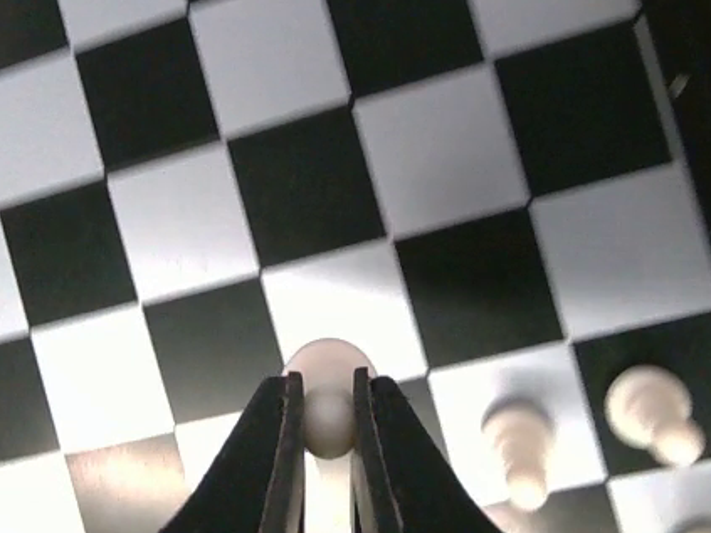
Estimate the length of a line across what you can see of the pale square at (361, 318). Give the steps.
Physical span ≈ 3.2 cm
Endpoints: (280, 341), (410, 305)
Span in the image = √((410 − 280)² + (341 − 305)²) = 135 px
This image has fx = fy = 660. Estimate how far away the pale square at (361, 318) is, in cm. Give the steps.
Distance from the camera = focal length × physical span ÷ span in the image = 660 × 3.2 ÷ 135 = 15.6 cm
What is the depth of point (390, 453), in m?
0.069
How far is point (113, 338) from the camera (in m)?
0.162
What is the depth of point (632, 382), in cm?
13.7
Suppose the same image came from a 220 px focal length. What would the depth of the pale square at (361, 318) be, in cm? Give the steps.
Distance from the camera = focal length × physical span ÷ span in the image = 220 × 3.2 ÷ 135 = 5.2 cm
